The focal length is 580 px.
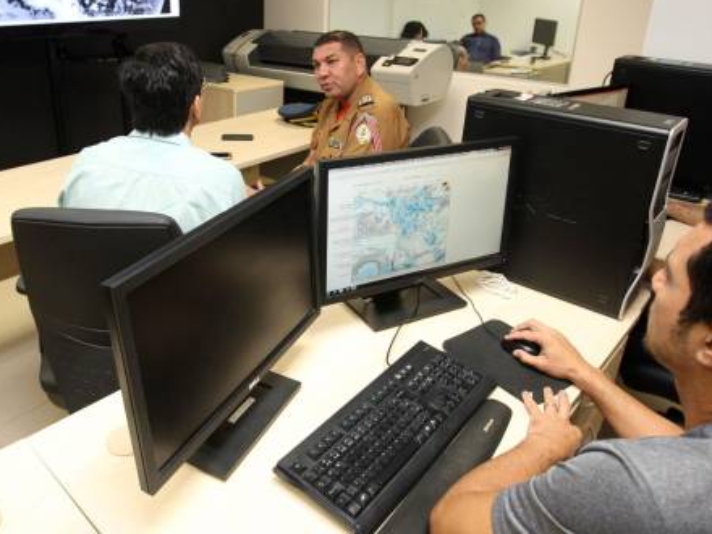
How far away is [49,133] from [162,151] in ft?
9.34

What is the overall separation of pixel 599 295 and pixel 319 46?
1.66 metres

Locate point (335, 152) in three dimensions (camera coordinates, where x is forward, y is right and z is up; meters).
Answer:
(2.64, -0.10, 0.53)

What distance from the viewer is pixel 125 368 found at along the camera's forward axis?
736 millimetres

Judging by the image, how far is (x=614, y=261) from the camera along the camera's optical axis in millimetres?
1531

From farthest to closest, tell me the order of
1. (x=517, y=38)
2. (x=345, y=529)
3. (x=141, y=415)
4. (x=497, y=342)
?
(x=517, y=38) → (x=497, y=342) → (x=345, y=529) → (x=141, y=415)

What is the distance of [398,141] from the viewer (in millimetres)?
2671

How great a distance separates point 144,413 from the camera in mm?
784

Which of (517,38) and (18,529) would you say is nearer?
(18,529)

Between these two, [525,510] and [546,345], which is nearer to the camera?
[525,510]

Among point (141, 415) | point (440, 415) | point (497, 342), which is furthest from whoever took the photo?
point (497, 342)

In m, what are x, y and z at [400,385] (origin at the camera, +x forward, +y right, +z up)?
(1.19, 0.08, -0.23)

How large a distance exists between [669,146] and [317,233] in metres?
0.82

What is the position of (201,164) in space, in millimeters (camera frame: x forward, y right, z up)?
(1559, -438, 290)

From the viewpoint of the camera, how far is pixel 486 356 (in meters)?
1.35

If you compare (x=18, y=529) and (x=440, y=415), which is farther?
(x=440, y=415)

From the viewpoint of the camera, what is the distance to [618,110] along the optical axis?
4.80 feet

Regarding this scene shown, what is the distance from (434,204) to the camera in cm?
140

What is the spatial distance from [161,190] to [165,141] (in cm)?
17

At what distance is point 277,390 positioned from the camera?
1161 mm

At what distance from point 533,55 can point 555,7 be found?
27.6 inches

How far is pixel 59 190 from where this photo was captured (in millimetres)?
2186

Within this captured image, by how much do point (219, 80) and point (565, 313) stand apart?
11.7 ft
